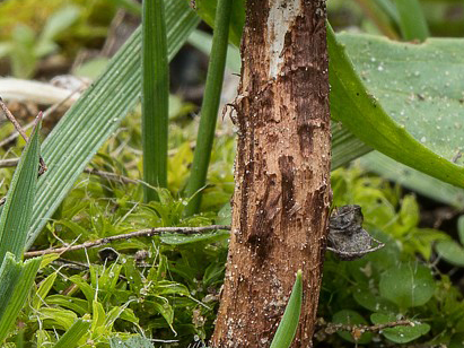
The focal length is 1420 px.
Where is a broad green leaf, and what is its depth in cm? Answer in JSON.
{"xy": [97, 115], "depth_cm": 8.5}
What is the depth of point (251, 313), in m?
0.078
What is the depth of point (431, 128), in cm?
8.6
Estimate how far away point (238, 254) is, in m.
0.078
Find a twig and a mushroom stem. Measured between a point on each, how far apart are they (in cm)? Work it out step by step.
Twig: at (132, 234), depth ≈ 8.2 cm
Mushroom stem: at (277, 200), depth ≈ 7.7 cm
Offset in the image plane ≈ 0.9 cm
Depth offset = 8.2 - 7.7 = 0.5 cm
Straight-line distance = √(offset in the image plane² + depth offset²) = √(0.9² + 0.5²) = 1.0 cm
